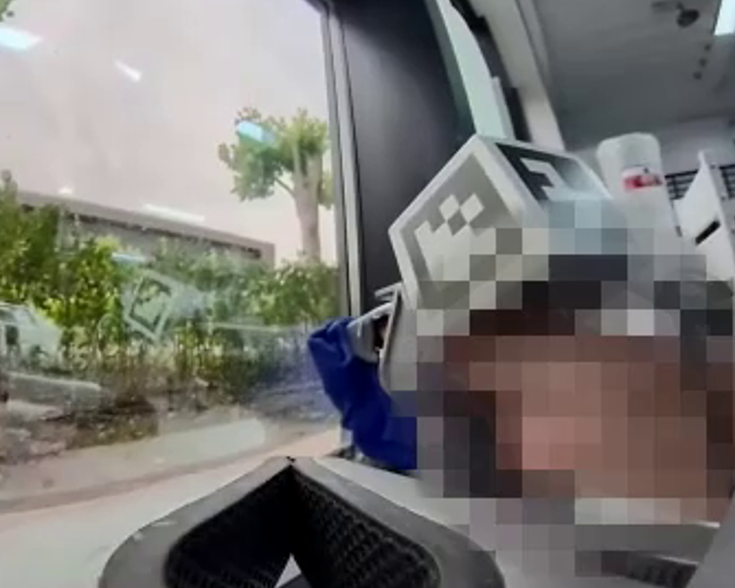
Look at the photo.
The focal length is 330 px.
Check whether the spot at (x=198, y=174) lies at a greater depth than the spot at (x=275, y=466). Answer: yes
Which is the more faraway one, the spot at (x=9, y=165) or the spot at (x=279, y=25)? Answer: The spot at (x=279, y=25), I'd say.
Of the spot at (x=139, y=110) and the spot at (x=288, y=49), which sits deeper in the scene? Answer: The more distant is the spot at (x=288, y=49).
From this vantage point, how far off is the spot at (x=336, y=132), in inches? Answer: I'd say 14.1 inches.
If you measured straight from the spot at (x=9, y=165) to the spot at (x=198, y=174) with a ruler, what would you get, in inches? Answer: 5.5 inches or so.
